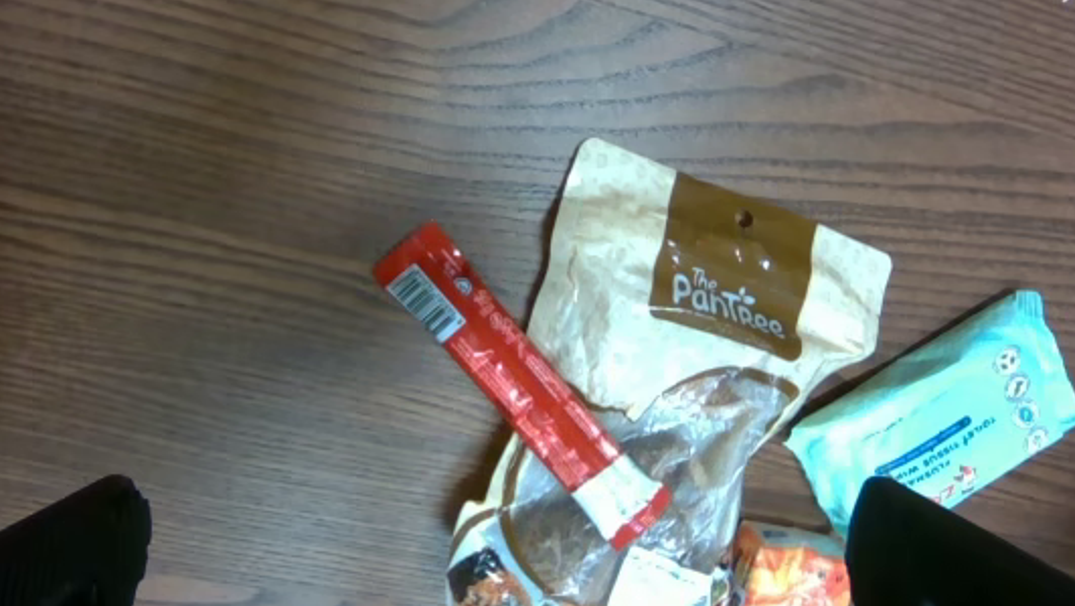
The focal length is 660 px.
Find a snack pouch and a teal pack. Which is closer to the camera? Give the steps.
Snack pouch: at (709, 303), depth ≈ 26.5 cm
Teal pack: at (968, 404), depth ≈ 29.3 cm
Comparison: 26.5 < 29.3
Closer: snack pouch
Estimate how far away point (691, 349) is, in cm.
26.7
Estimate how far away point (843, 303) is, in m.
0.28
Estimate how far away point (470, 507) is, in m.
0.28
